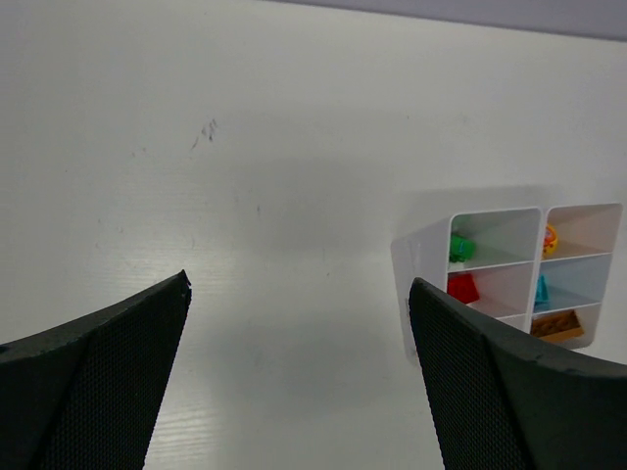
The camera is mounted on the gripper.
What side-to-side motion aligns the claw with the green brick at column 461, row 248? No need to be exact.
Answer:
right 171 millimeters
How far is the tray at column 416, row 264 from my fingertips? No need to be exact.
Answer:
roughly 262 millimeters
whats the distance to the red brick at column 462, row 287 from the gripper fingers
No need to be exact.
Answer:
roughly 340 millimeters
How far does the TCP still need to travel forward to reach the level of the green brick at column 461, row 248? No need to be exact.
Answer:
roughly 184 millimeters
